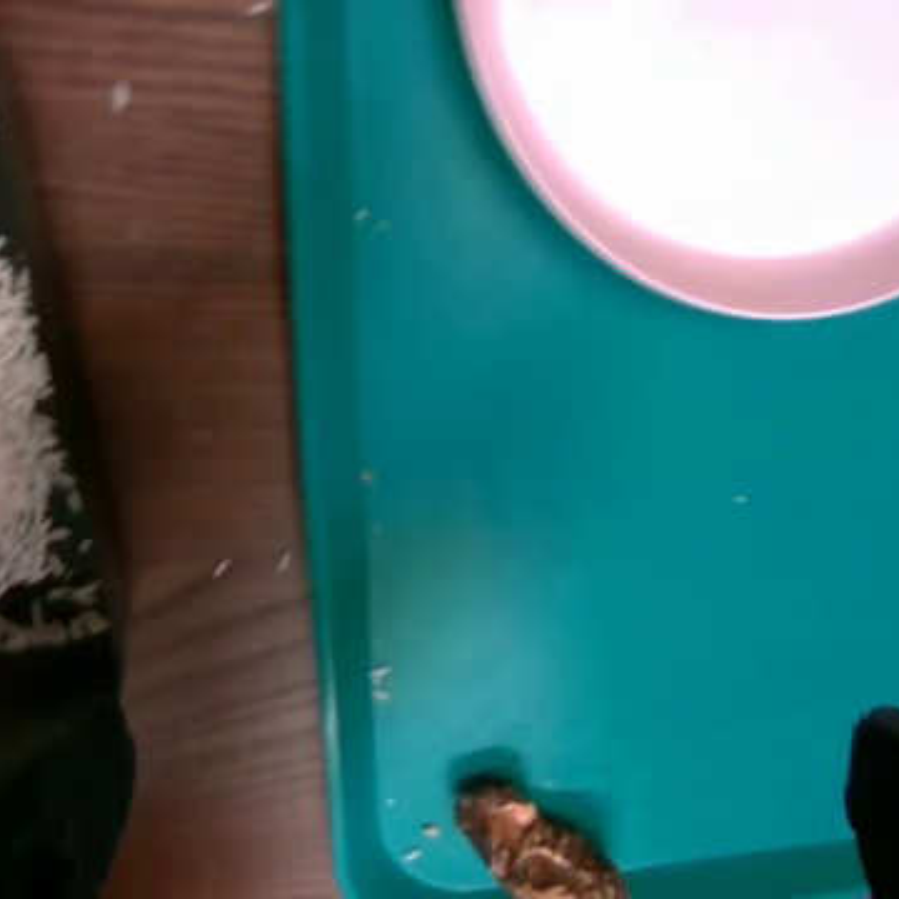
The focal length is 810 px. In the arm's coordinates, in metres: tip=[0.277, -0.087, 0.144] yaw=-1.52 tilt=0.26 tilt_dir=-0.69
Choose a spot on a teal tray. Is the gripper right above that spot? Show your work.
Teal tray: at (645, 635)
Spot straight below the gripper: (401, 432)
Offset right in the image ~ 0.080 m
Offset up in the image ~ -0.073 m
Image right, in the arm's axes = (cos(yaw), sin(yaw)) = (cos(-1.52), sin(-1.52)) = (0.051, -0.999)
Image up, in the arm's axes = (-sin(yaw), cos(yaw)) = (0.999, 0.051)
Move = offset right * image right + offset up * image up = 0.080 * (0.051, -0.999) + (-0.073) * (0.999, 0.051) = (-0.069, -0.084) m
New position = tip + move = (0.277, -0.087) + (-0.069, -0.084) = (0.208, -0.171) m
Length of the move = sqrt((-0.069)**2 + (-0.084)**2) = 0.109 m
Lined up (within 0.02 m)? 0.109 >= 0.02, so no
